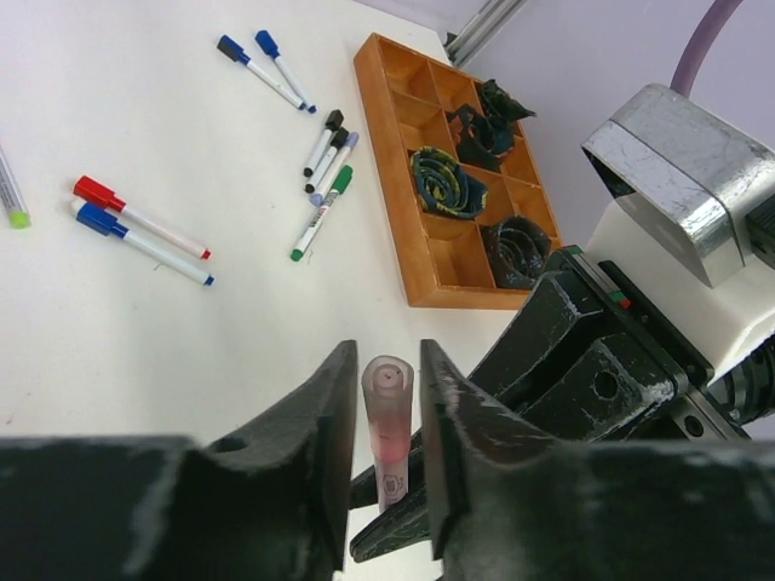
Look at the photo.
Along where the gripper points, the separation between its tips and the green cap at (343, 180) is 33.2 cm.
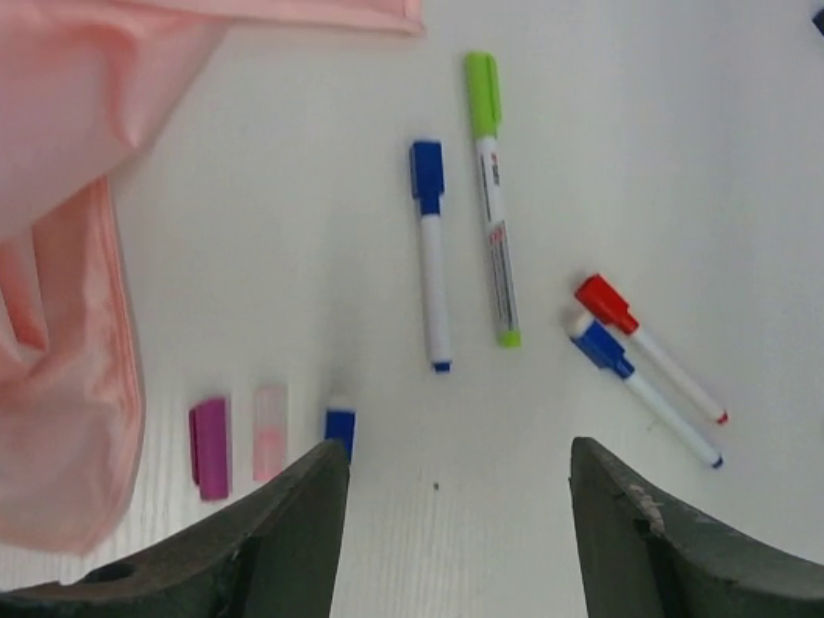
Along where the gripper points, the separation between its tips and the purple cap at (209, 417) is 6.3 cm.
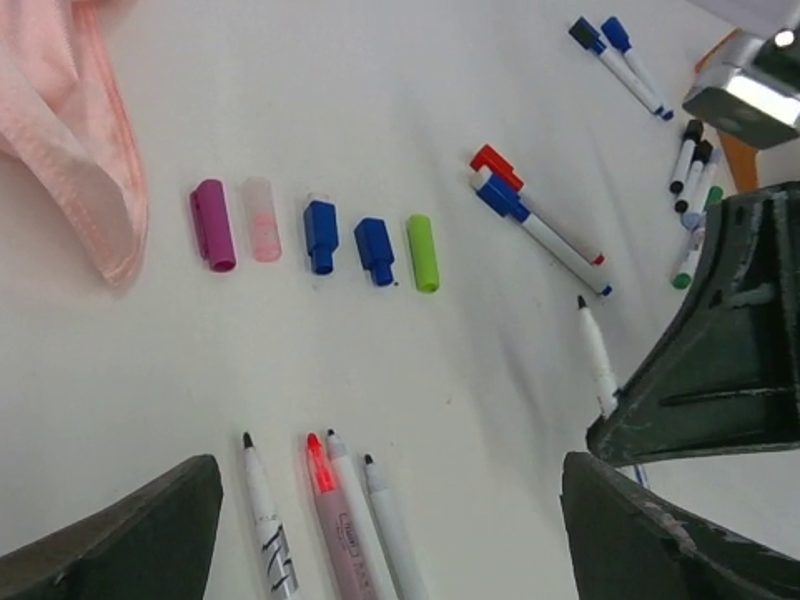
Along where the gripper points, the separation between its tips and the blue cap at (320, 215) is 17.7 cm.
